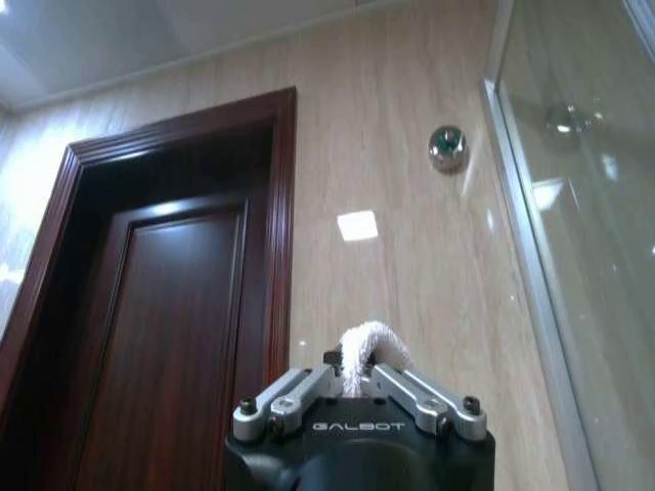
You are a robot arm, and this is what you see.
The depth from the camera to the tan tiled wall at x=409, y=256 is seventy-seven centimetres.
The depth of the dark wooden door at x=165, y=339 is ninety-four centimetres.
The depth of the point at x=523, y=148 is seventy-two centimetres.
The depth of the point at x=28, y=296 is ninety-four centimetres.
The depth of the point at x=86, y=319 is one hundred two centimetres.
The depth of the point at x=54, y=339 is ninety-seven centimetres.
